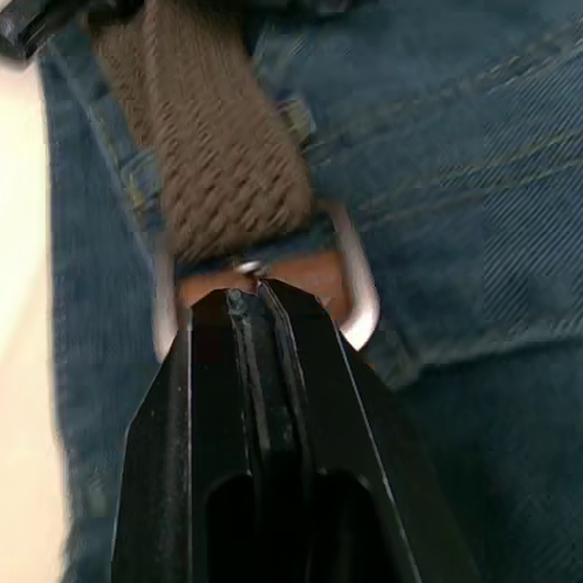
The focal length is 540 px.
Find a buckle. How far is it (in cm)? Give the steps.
Location: (338, 277)
Edge pixels: (156, 287), (371, 273)
Span in the image = sqrt((371 - 156)^2 + (287 - 273)^2) = 215 px
Actual span: about 4.2 cm
Distance = focal length * actual span / span in the image = 540 * 4.2 / 215 = 10.5 cm
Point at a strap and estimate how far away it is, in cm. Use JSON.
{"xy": [176, 65], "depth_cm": 13.6}
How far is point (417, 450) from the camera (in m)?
0.059
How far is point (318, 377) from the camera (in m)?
0.065
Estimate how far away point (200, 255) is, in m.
0.109
